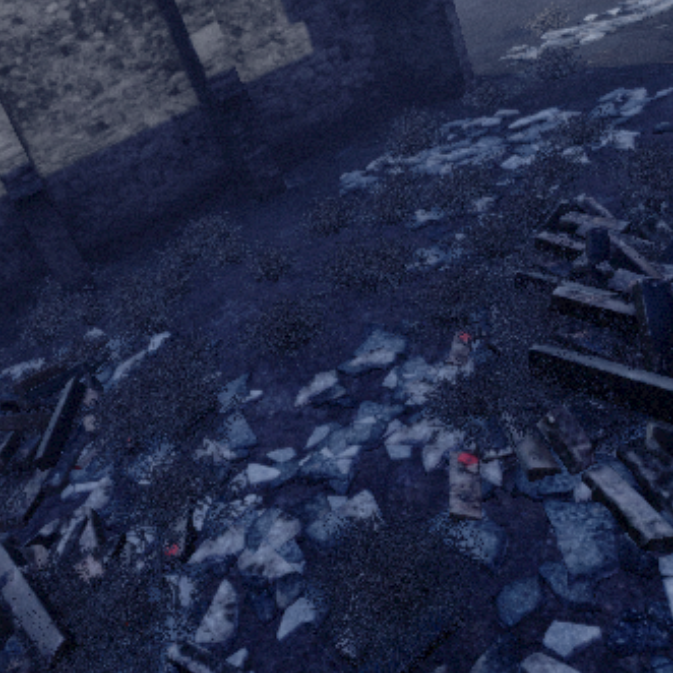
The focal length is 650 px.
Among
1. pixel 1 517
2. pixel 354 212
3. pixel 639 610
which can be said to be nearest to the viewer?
pixel 639 610

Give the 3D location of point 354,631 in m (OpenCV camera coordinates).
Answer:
(0.06, 1.73, 4.42)

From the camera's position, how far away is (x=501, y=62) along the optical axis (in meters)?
15.8

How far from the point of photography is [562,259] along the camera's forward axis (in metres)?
7.08

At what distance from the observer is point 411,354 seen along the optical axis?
7078 millimetres

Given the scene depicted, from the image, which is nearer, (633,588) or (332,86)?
(633,588)

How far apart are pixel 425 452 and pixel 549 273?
2.42m

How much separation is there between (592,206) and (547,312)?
2087 millimetres

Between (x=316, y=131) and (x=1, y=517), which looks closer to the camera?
(x=1, y=517)

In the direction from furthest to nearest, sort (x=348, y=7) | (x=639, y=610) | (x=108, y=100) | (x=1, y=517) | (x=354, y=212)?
(x=348, y=7) > (x=108, y=100) > (x=354, y=212) > (x=1, y=517) > (x=639, y=610)

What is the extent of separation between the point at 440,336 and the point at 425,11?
936 centimetres

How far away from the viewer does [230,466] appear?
6.27 meters

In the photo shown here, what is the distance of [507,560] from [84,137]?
10829mm

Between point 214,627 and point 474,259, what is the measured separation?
458 centimetres

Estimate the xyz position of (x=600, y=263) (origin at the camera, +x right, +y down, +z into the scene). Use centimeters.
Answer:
(243, -75, 651)

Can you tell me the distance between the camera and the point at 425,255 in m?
8.58

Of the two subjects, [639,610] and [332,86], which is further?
[332,86]

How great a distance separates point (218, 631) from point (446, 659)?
5.16 ft

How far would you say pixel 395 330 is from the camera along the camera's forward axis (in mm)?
7419

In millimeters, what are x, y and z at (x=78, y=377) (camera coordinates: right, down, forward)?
(-3502, 532, 8630)

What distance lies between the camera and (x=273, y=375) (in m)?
7.62

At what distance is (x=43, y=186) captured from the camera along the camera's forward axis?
38.3 ft

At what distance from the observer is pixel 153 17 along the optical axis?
1180 cm
